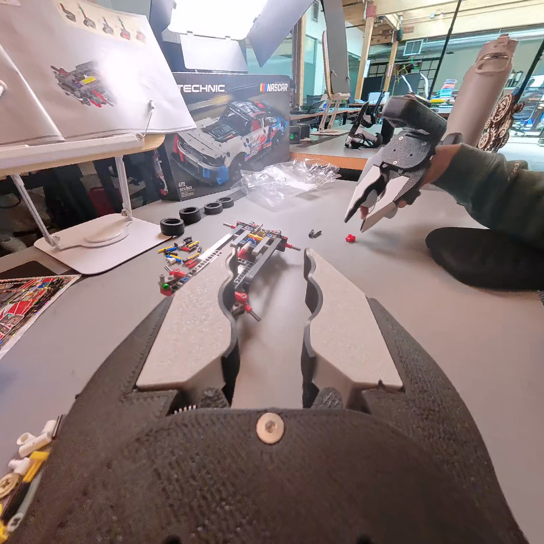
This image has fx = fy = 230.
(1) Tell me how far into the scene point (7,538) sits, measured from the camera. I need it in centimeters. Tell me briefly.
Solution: The depth of point (7,538) is 13.7 centimetres.
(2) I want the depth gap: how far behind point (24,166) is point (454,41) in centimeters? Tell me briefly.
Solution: The range offset of point (454,41) beyond point (24,166) is 423.6 centimetres.
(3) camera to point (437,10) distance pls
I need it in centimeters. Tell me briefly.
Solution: The range from the camera to point (437,10) is 447.8 centimetres.
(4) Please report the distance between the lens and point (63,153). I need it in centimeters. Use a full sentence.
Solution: As far as I can tell, point (63,153) is 31.2 centimetres from the camera.
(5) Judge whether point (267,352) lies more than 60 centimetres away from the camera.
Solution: No.
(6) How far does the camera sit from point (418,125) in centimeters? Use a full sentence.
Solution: From the viewpoint of this photo, point (418,125) is 30.9 centimetres away.
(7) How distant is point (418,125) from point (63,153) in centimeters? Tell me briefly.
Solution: Straight-line distance, point (63,153) to point (418,125): 48.4 centimetres.
